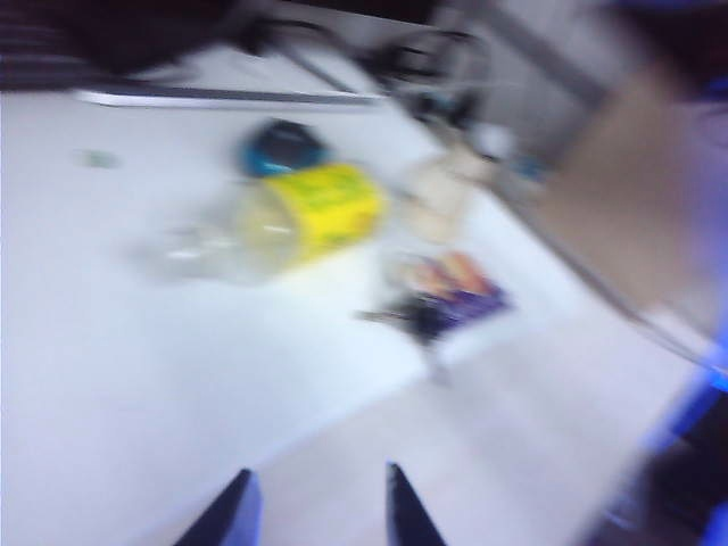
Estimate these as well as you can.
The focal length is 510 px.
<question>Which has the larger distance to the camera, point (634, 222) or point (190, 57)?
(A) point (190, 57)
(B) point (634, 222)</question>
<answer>B</answer>
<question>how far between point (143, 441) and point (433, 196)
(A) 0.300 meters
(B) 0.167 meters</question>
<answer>A</answer>
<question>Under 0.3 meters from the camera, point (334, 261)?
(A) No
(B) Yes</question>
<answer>A</answer>
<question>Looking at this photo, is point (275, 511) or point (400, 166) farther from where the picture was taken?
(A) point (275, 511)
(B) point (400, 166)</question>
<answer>B</answer>
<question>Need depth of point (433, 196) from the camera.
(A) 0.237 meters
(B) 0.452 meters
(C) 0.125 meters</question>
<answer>B</answer>
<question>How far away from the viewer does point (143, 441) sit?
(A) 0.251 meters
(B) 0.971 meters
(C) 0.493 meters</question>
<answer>A</answer>
